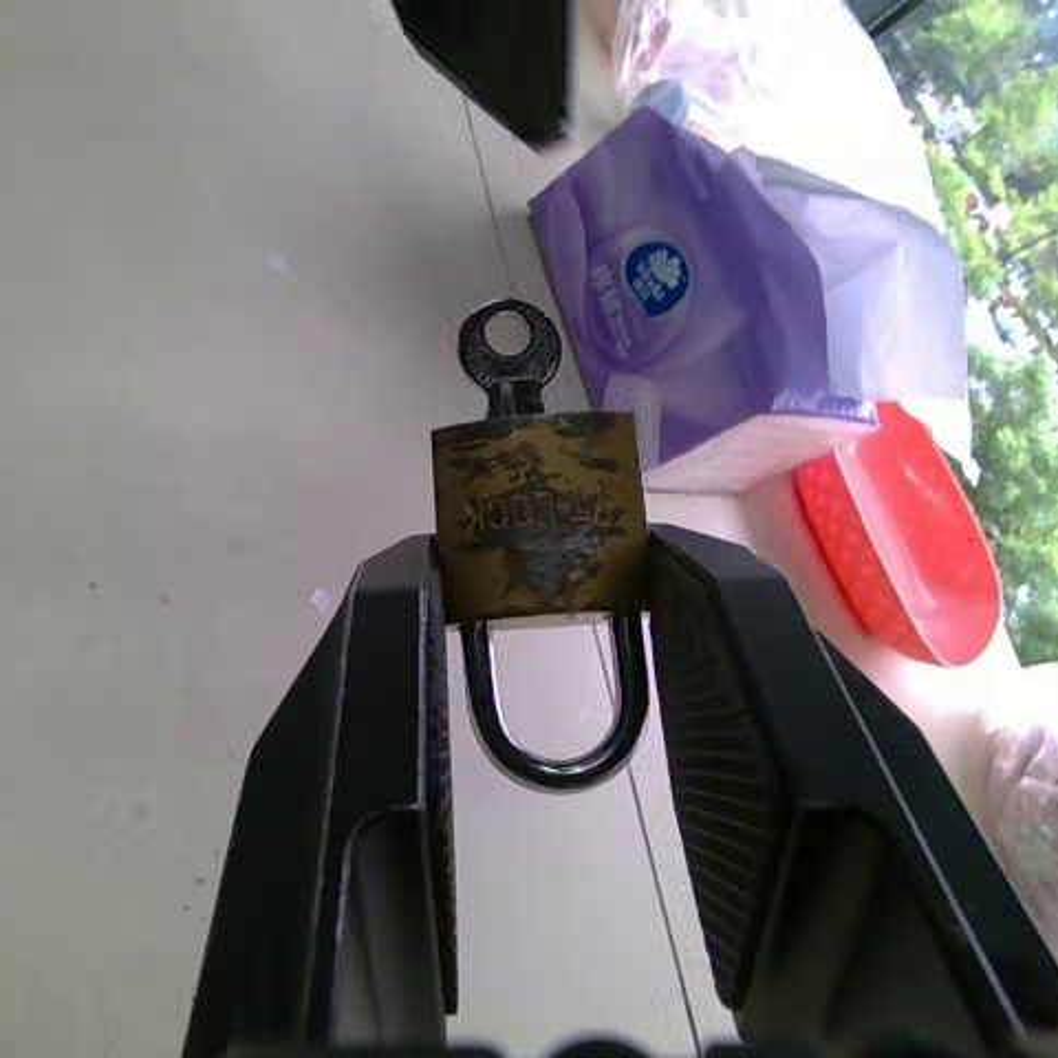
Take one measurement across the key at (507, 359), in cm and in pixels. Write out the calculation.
Physical size: about 1.4 cm
Opposite edges: (463, 370), (562, 346)
Size in the image = sqrt((562 - 463)^2 + (370 - 346)^2) = 102 px
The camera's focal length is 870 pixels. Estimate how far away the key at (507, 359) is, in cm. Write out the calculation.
Depth = focal length * physical size / size in the image = 870 * 1.4 / 102 = 11.9 cm
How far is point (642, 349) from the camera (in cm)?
32.0
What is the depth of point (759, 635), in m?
0.070
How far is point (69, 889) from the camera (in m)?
0.154
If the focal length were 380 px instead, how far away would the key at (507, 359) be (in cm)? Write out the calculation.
Depth = focal length * physical size / size in the image = 380 * 1.4 / 102 = 5.2 cm
